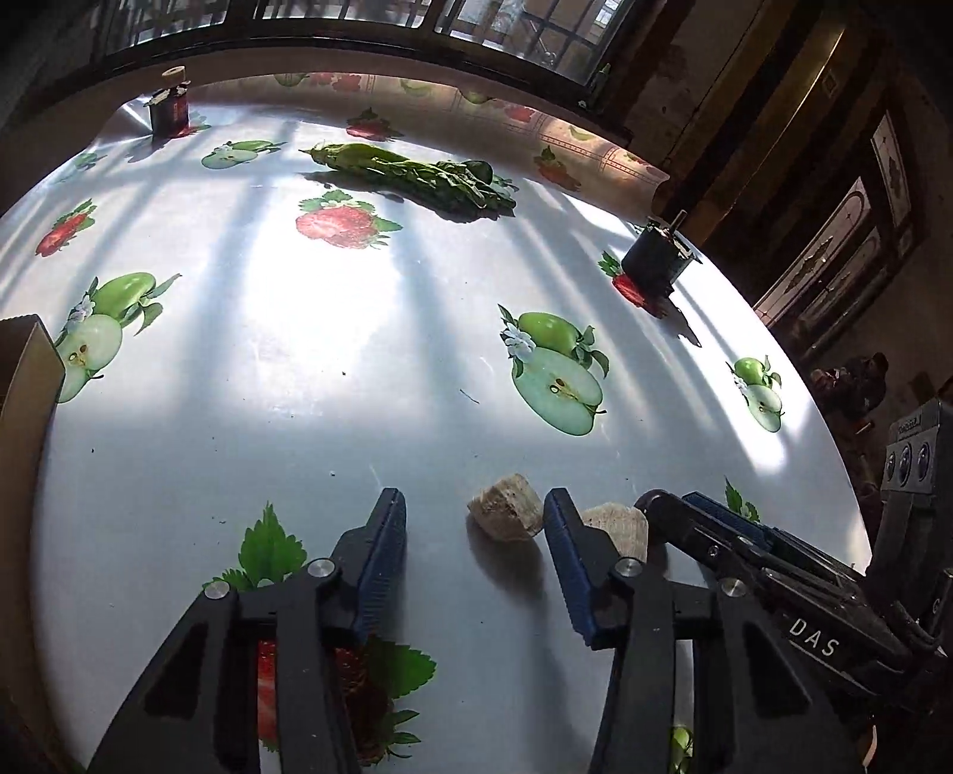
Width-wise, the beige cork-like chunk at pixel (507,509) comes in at 2.3cm.
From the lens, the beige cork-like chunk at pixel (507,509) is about 11.9cm away.
